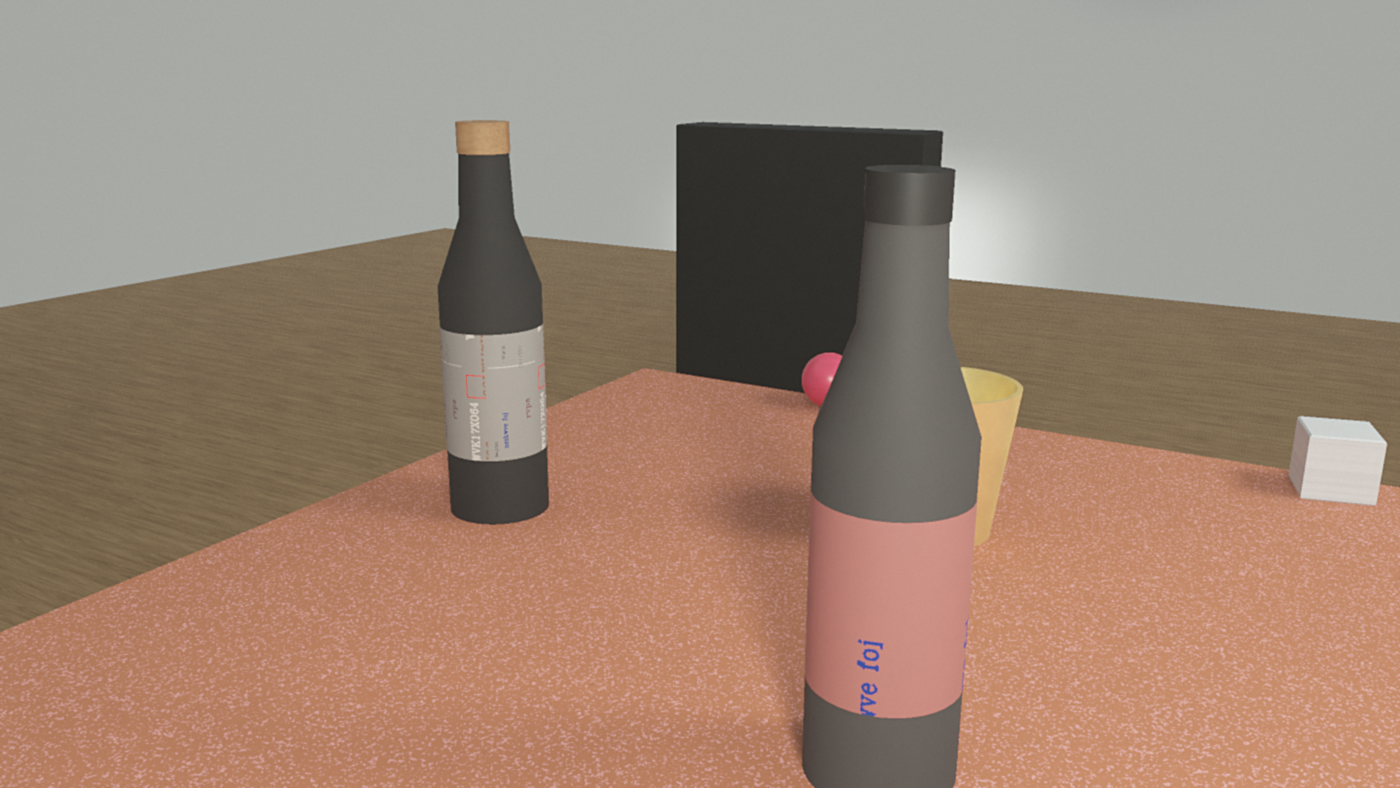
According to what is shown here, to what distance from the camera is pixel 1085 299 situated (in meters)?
4.867

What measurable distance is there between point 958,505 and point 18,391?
12.294 feet

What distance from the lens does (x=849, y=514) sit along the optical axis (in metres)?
0.403

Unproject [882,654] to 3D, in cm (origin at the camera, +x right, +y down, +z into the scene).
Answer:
(6.4, 9.2, 41.1)

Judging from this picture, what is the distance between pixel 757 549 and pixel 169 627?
30.5 centimetres

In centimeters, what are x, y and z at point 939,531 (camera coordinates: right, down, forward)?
(8.2, 4.7, 40.0)

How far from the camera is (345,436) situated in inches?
121.71

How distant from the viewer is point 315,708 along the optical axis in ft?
1.629

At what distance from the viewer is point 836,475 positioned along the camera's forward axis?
40.4 centimetres

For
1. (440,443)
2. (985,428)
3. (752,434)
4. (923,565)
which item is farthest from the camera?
(440,443)

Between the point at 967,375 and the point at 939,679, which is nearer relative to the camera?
the point at 939,679

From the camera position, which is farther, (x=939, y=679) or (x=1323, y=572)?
(x=1323, y=572)

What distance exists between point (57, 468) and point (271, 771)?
2.772m

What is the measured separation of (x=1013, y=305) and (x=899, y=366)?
4.529 m

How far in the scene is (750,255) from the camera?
320.3cm

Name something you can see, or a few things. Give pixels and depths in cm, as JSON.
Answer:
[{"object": "bottle", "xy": [892, 510], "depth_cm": 39.6}]

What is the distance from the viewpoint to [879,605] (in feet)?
1.334

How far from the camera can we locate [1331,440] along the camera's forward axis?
0.721 meters
